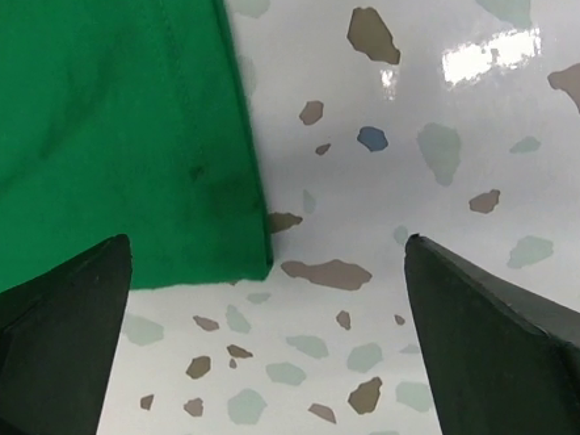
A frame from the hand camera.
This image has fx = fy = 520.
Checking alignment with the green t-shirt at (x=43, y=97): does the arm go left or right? left
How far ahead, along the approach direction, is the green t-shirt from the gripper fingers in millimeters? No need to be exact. 45 mm
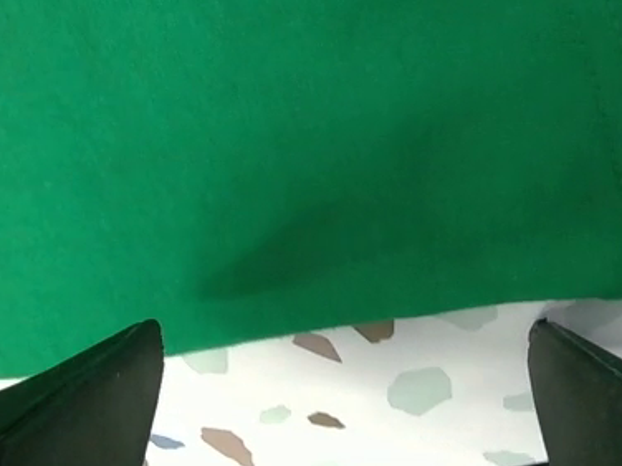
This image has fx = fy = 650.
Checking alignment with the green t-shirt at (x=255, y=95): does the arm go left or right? left
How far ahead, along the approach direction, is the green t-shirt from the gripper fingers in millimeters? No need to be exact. 26 mm
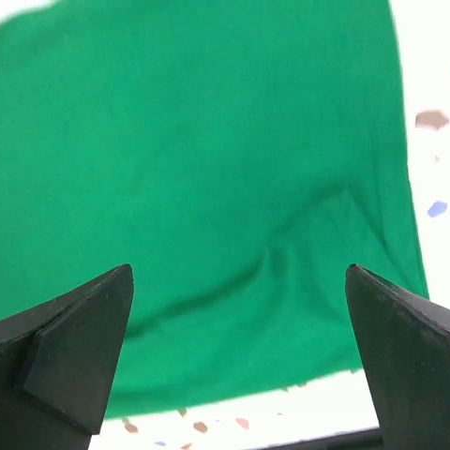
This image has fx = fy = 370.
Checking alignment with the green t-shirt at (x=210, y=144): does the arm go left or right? left
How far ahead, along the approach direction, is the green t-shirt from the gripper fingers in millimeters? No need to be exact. 122 mm
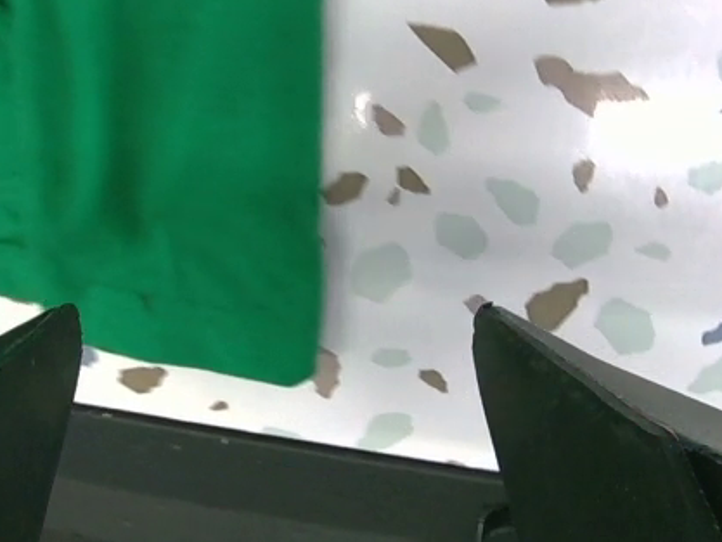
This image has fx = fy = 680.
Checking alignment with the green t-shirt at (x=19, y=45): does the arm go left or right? left
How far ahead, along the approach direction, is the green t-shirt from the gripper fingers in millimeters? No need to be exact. 80 mm
